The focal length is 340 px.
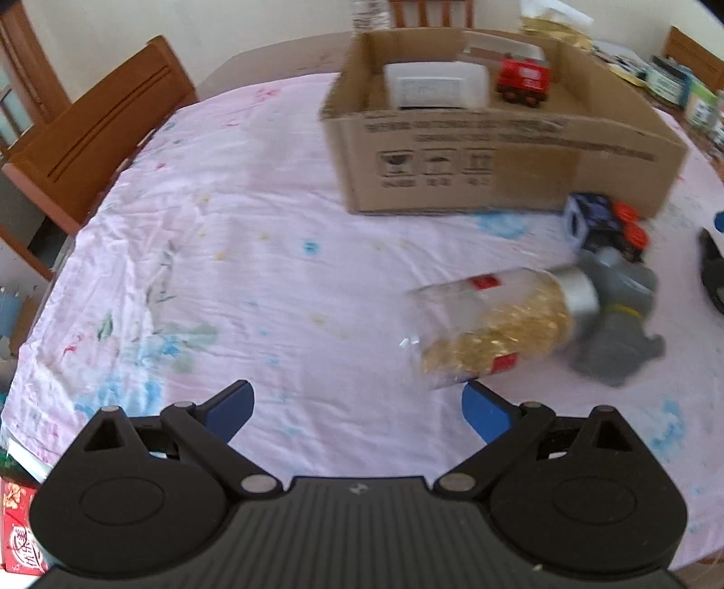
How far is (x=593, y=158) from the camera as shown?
6.11 inches

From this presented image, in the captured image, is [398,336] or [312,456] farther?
[398,336]

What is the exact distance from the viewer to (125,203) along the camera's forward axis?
0.291 m

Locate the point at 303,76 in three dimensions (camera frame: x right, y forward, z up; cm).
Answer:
(-7.9, 39.9, 32.6)

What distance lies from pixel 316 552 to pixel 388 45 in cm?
42.1

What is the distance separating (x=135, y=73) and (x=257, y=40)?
35.81 inches

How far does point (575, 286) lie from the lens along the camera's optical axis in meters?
0.132

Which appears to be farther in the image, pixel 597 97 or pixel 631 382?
pixel 597 97

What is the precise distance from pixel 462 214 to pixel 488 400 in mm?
141

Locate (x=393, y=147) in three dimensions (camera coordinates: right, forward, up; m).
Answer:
(0.020, 0.174, 0.087)

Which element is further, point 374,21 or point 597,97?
point 374,21

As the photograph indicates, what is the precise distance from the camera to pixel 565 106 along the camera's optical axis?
26.2 cm

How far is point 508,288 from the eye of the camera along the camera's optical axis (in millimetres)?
132

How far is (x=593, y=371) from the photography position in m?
0.136

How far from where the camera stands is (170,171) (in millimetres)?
303

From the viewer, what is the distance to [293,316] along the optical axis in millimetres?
192

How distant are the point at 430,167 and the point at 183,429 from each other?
0.179m

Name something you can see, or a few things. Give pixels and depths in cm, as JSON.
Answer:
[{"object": "cardboard box", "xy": [497, 167], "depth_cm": 17.6}, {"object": "pink cloth", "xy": [254, 253], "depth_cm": 22.0}]
